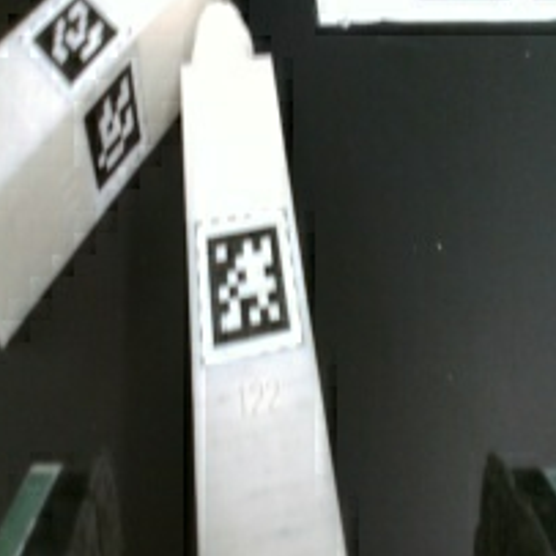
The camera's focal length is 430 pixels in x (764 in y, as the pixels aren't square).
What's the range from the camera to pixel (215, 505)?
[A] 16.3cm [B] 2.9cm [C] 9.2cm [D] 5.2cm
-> [C]
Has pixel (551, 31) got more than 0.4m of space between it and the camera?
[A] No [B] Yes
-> [A]
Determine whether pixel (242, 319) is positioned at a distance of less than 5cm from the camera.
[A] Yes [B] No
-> [B]
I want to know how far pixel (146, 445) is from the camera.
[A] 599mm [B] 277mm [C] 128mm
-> [C]
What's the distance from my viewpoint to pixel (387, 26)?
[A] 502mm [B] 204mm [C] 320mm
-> [B]
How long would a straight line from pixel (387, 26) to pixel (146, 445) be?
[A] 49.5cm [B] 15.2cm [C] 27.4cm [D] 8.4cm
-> [B]
